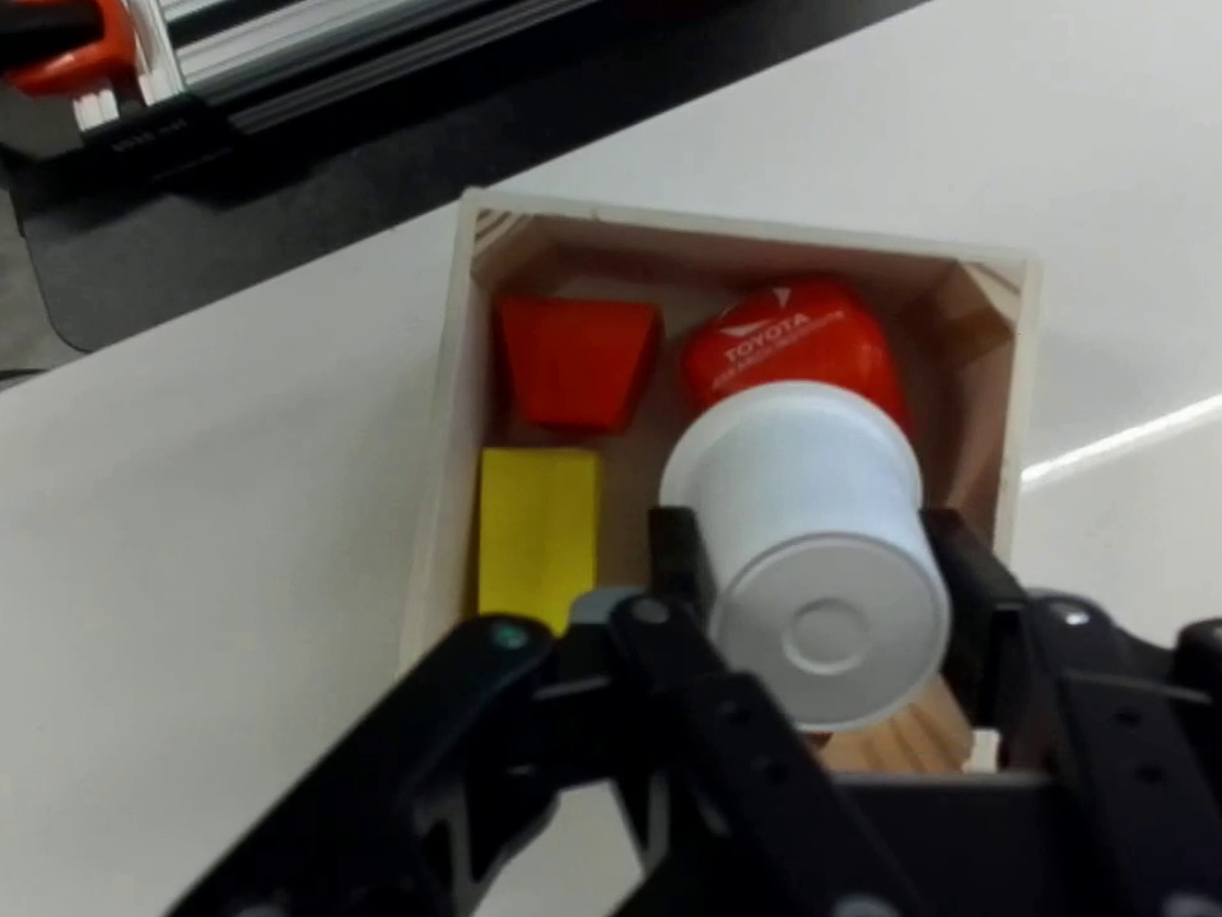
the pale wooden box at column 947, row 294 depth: 0.225 m
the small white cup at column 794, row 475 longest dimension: 0.063 m
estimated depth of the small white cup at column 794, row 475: 0.149 m
